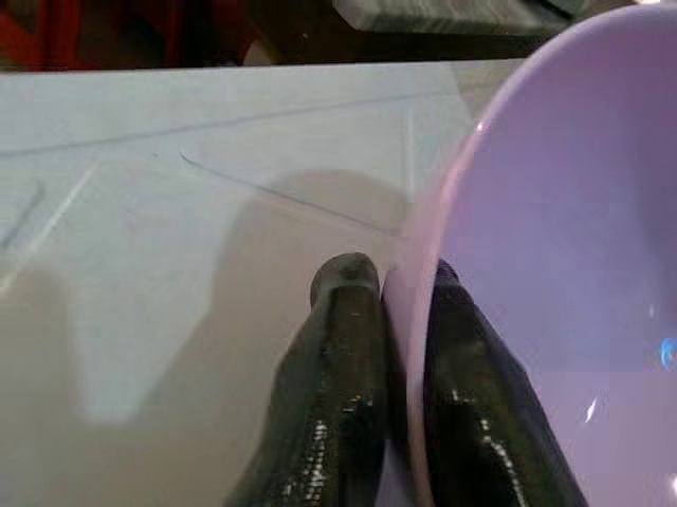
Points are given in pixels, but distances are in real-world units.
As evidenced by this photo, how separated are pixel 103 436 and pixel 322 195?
9.9 cm

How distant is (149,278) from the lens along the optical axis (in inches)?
4.11

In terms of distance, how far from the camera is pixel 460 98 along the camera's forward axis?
0.910ft

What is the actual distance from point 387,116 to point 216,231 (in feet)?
0.41

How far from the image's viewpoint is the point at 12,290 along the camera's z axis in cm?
8.7

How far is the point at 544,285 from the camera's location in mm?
125

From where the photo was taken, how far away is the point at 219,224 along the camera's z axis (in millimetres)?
124

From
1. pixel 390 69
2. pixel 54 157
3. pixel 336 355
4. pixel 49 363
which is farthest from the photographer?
pixel 390 69

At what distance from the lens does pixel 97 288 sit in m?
0.10

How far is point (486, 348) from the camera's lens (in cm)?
6.2

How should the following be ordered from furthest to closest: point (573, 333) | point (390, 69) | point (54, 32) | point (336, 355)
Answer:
1. point (54, 32)
2. point (390, 69)
3. point (573, 333)
4. point (336, 355)

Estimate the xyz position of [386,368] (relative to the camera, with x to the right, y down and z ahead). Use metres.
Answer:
(0.008, 0.019, 0.068)

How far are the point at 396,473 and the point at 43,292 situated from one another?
8.0 cm

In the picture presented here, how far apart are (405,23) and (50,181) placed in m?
0.28

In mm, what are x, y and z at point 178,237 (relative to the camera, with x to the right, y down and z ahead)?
(-43, -2, 115)

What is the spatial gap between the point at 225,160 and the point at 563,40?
0.10 meters

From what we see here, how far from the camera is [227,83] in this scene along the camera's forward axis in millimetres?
162

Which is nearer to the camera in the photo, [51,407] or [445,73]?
[51,407]

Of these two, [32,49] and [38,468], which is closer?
[38,468]

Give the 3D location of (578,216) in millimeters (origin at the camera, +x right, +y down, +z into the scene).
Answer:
(69, -9, 123)

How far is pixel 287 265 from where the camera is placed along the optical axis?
129 mm

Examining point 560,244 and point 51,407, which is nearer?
point 51,407

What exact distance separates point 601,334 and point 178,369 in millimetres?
126
